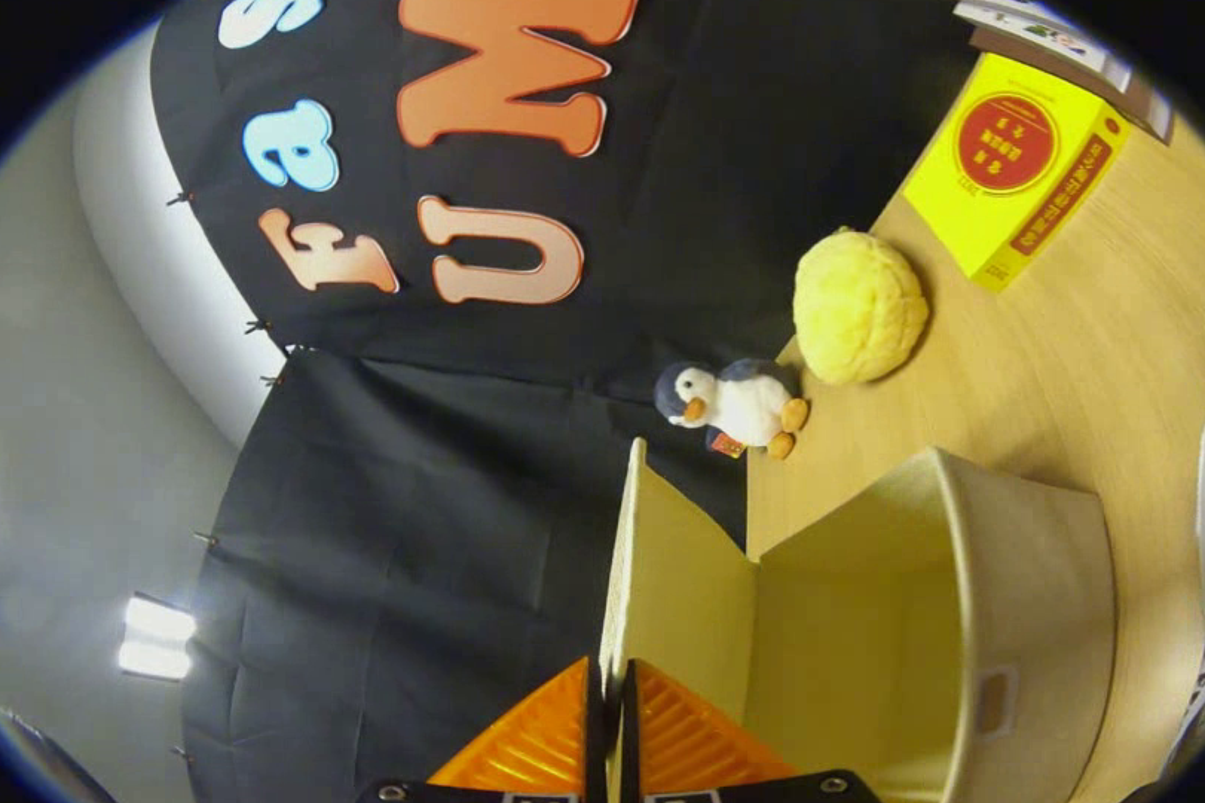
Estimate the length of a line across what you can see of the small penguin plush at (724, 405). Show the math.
Real size ≈ 22.2 cm
Edge pixels: (653, 401), (808, 411)
Size in the image = √((808 − 653)² + (411 − 401)²) = 155 px
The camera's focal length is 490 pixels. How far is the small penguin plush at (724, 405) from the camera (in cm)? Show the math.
Distance = focal length × real size ÷ size in the image = 490 × 22.2 ÷ 155 = 70.2 cm
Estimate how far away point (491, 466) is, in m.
1.118
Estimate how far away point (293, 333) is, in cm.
118.4
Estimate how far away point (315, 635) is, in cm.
87.7
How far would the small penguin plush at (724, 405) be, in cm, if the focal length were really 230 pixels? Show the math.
Distance = focal length × real size ÷ size in the image = 230 × 22.2 ÷ 155 = 32.9 cm
